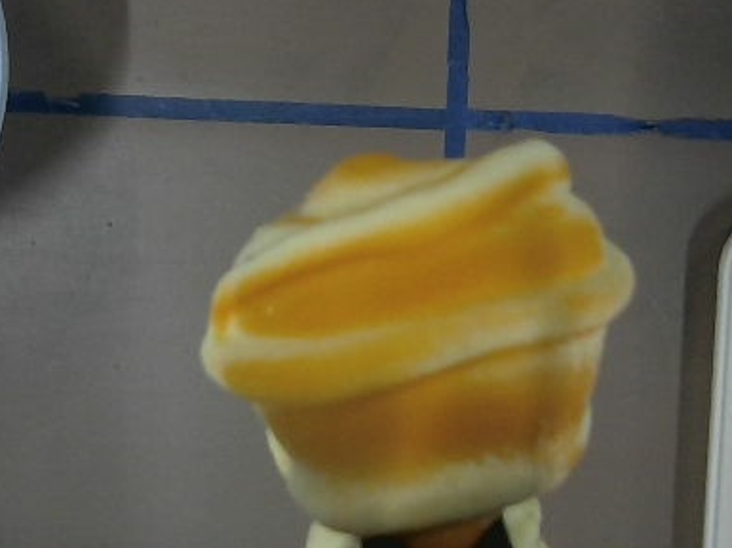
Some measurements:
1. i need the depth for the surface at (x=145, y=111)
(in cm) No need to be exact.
Approximately 41cm.
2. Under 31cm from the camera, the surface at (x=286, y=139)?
no
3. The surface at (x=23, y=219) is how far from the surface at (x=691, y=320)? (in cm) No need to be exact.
Straight line: 33cm.
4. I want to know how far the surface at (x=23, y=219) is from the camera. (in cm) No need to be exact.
It's roughly 42cm from the lens.
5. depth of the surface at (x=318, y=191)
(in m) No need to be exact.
Close to 0.14m.
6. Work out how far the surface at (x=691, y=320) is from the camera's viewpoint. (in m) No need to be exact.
The surface at (x=691, y=320) sits about 0.44m away.
